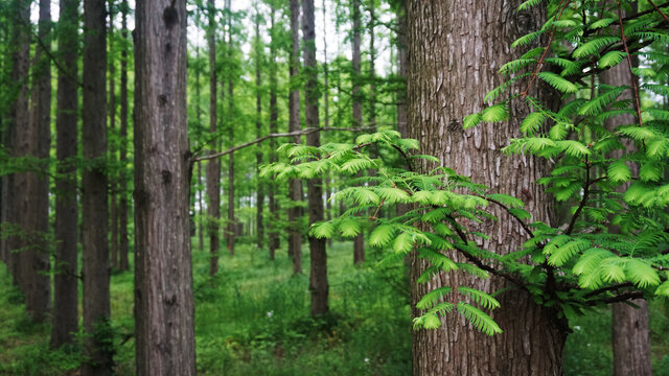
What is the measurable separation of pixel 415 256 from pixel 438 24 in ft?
4.30

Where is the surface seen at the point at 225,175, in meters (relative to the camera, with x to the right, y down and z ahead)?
(-8.88, -0.98, 30.09)

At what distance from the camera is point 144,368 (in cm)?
346

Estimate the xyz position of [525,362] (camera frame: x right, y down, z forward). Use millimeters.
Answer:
(926, 850, 1796)

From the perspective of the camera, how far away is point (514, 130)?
6.27 feet

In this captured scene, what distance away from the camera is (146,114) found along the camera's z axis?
138 inches

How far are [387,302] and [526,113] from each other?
780cm

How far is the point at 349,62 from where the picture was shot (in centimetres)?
657

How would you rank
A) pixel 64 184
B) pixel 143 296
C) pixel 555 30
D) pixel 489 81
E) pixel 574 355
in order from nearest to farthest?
pixel 555 30
pixel 489 81
pixel 143 296
pixel 574 355
pixel 64 184

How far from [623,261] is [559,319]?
3.37 ft

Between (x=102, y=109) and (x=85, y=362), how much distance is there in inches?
156

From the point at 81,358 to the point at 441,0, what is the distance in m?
6.68

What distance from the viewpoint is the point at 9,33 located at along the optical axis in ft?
29.2

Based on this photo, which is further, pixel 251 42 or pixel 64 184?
pixel 251 42

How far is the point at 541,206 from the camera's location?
1.93 meters

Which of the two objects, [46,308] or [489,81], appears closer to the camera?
[489,81]

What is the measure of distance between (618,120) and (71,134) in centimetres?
993

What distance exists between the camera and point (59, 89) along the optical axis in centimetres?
766

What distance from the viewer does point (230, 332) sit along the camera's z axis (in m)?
8.00

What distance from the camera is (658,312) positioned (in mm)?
8727

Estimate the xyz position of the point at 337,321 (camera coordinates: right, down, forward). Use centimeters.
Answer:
(6, 288, 799)

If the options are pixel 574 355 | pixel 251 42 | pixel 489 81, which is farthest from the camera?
pixel 251 42

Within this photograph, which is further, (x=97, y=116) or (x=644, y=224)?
(x=97, y=116)
